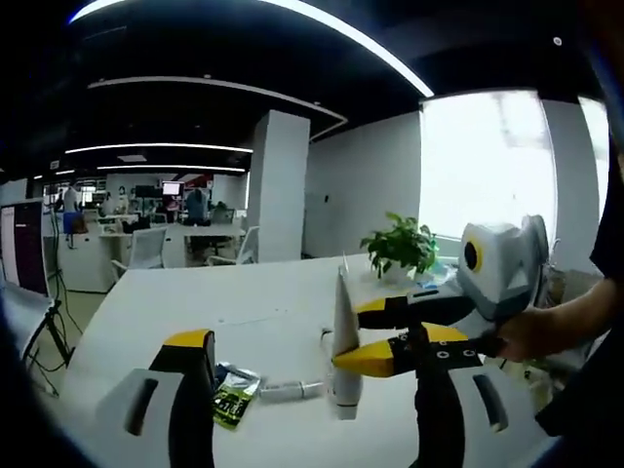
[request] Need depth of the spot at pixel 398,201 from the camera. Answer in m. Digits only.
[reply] 2.59
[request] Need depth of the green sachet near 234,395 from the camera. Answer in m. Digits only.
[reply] 0.28
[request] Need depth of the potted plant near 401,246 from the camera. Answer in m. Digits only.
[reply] 0.93
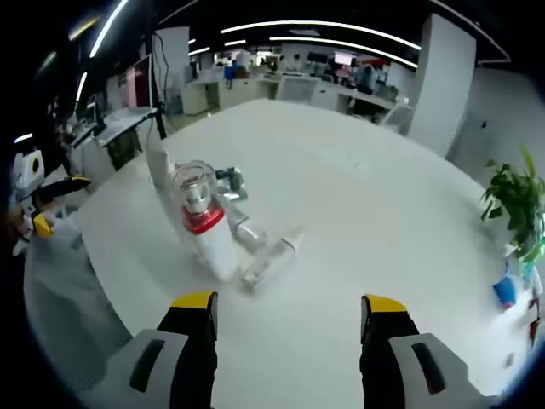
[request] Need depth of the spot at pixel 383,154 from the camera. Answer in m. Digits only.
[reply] 0.56
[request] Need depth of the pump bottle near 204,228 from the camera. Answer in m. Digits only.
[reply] 0.14
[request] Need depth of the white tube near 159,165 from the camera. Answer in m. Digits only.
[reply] 0.12
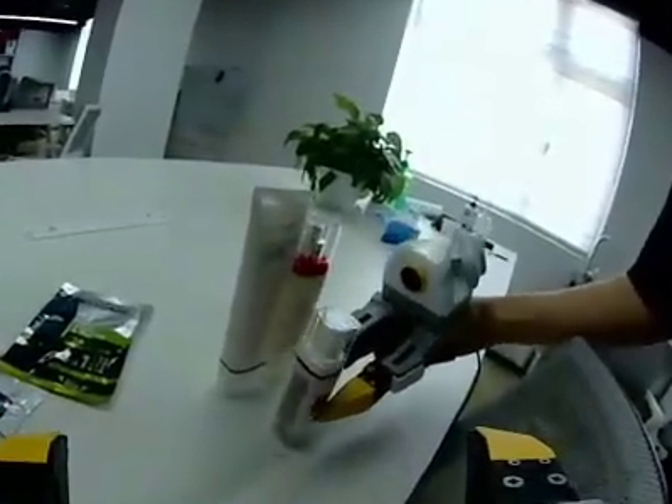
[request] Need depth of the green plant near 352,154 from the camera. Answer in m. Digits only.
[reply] 1.05
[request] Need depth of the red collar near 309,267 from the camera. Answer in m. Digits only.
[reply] 0.29
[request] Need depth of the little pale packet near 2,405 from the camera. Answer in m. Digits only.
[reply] 0.16
